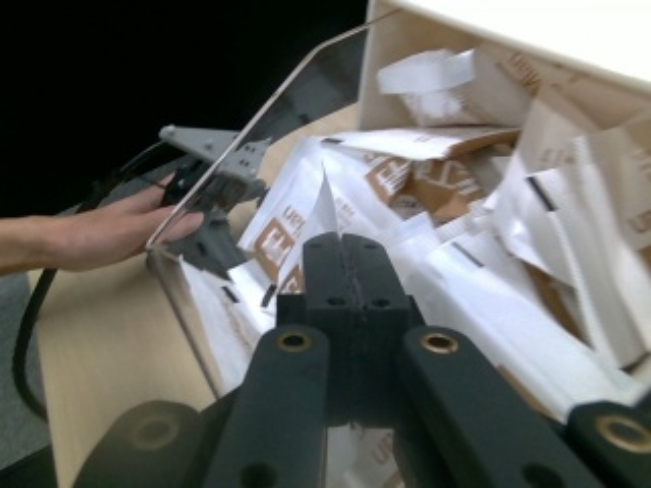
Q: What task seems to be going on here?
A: Picking packets from a bin
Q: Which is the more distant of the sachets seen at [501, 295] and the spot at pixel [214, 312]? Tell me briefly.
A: The spot at pixel [214, 312], I'd say.
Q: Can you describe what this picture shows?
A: A black gripper reaches into a clear-fronted bin full of white and brown packets, while a person's hand holds a grey device beside it on a light wooden surface.
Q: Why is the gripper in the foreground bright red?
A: The gripper in the foreground is actually black, not red.
